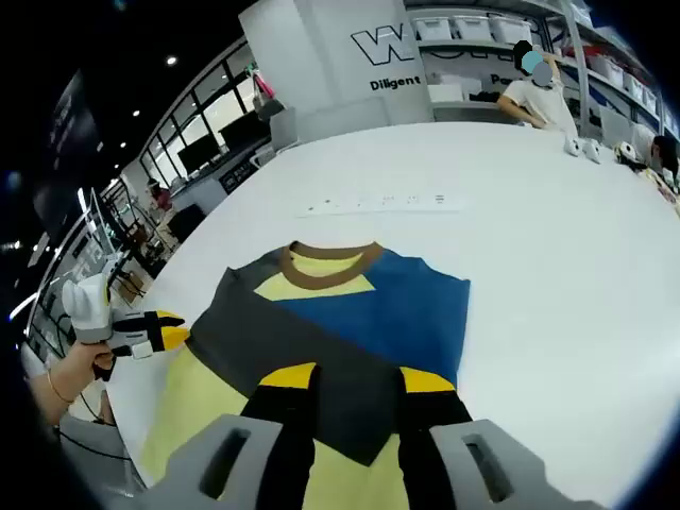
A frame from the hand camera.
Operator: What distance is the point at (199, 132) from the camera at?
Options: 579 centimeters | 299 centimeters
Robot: 299 centimeters
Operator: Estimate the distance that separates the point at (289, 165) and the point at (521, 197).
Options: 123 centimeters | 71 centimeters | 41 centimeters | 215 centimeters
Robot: 71 centimeters
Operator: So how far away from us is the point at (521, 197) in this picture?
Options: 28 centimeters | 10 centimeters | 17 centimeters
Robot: 28 centimeters
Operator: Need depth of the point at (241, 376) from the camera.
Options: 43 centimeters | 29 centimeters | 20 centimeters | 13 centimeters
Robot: 20 centimeters
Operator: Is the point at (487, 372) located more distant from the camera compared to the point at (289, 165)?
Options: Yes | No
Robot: No
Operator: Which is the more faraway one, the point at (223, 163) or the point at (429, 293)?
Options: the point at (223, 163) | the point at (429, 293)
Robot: the point at (223, 163)
